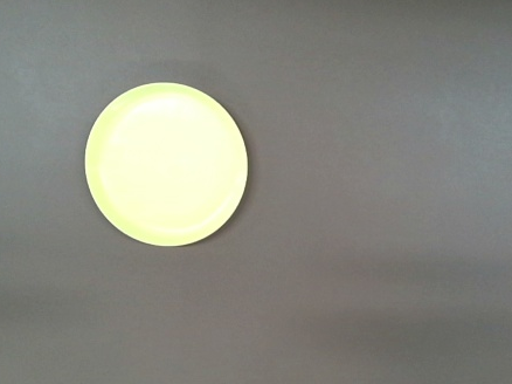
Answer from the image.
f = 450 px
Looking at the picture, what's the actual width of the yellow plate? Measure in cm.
18.5cm.

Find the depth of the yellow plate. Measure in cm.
52.8cm.

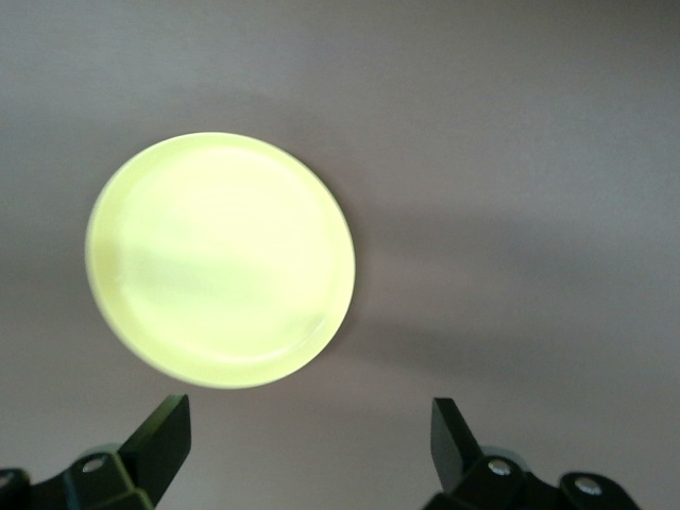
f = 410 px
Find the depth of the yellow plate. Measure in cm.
29.7cm.

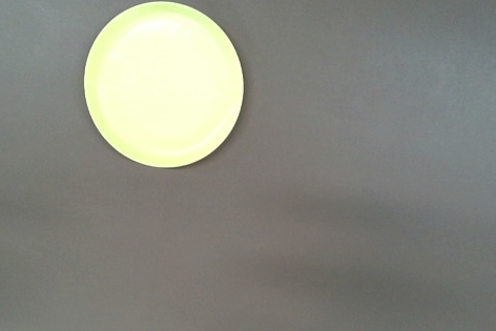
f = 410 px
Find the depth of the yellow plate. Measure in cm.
48.2cm.

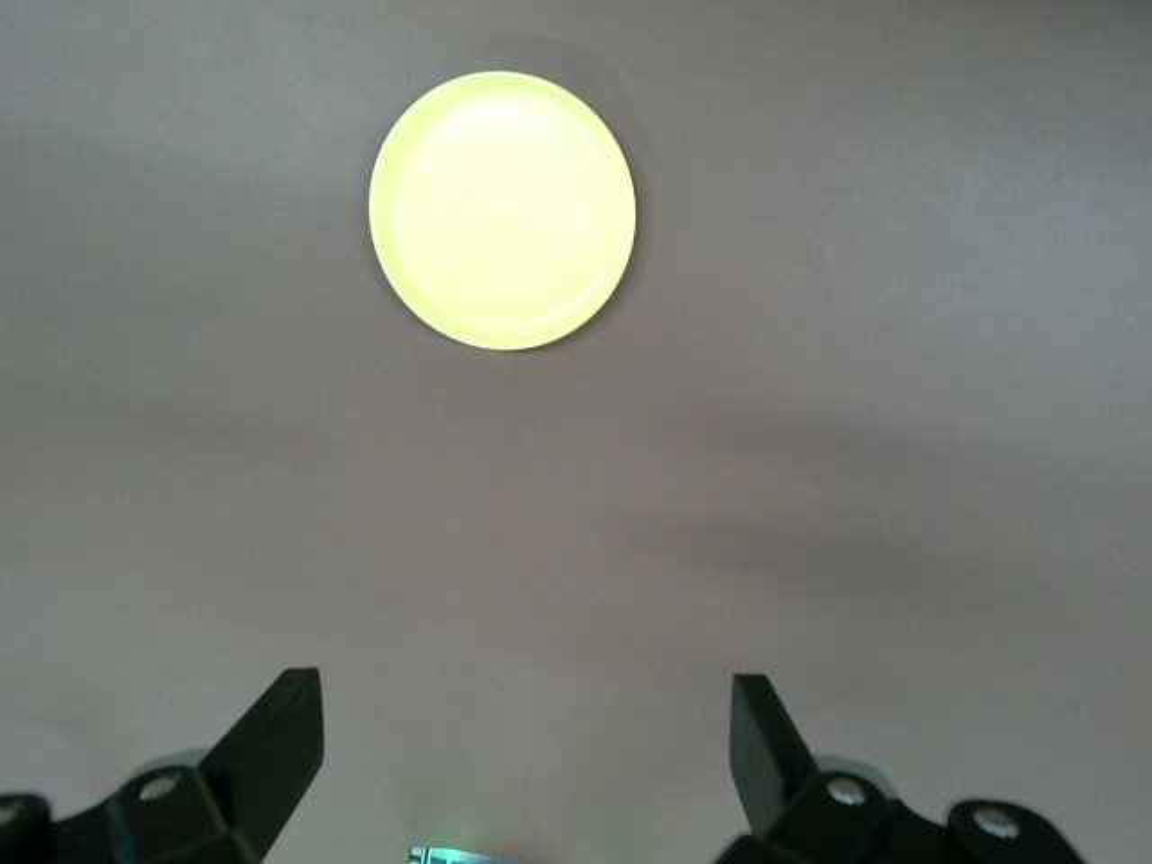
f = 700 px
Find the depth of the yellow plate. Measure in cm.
49.1cm.

